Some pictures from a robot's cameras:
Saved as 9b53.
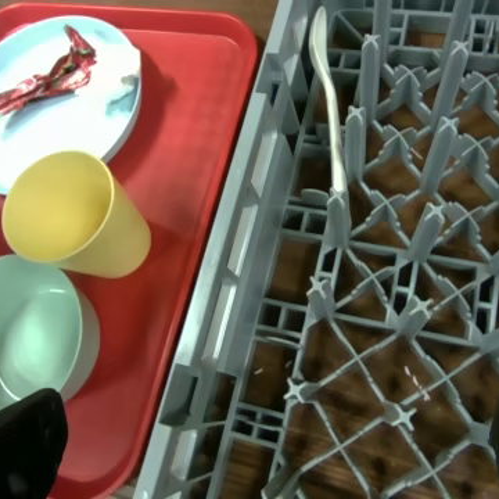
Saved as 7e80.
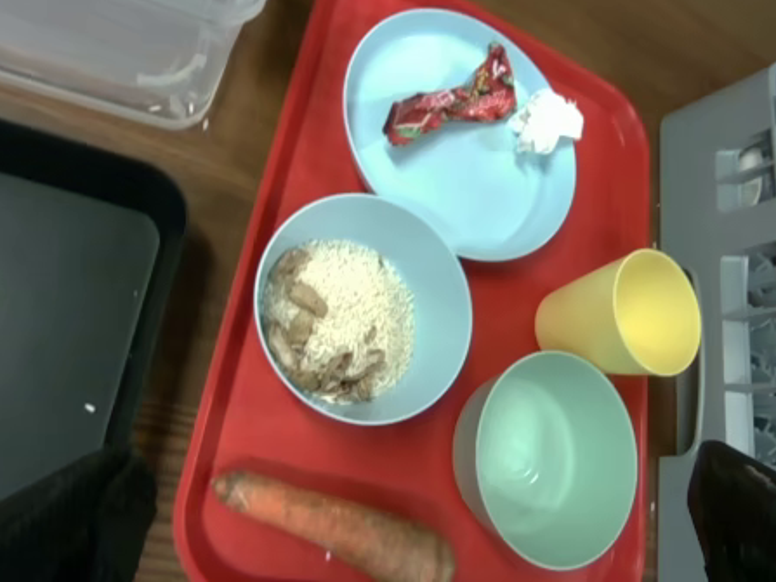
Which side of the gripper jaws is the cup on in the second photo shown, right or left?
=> right
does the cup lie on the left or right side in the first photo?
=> left
